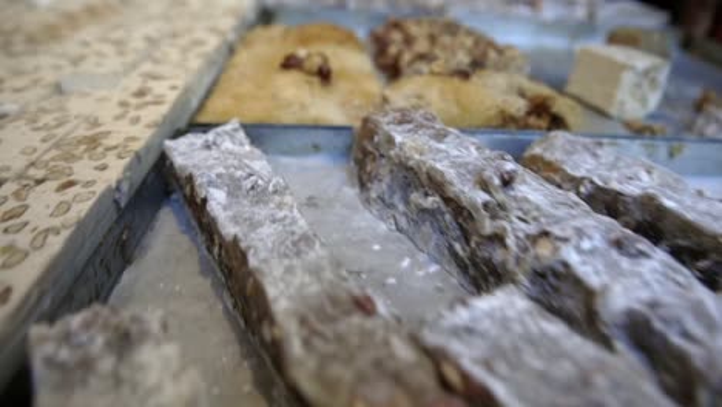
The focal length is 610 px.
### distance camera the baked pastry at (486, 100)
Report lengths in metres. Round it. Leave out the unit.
0.29

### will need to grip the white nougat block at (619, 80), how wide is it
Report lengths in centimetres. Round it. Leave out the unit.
5

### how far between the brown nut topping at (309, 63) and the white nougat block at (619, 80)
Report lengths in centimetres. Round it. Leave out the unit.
16

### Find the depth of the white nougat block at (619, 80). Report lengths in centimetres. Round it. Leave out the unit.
31

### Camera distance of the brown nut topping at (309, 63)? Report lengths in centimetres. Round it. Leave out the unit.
31

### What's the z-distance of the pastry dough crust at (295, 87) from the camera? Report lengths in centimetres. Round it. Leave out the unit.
30

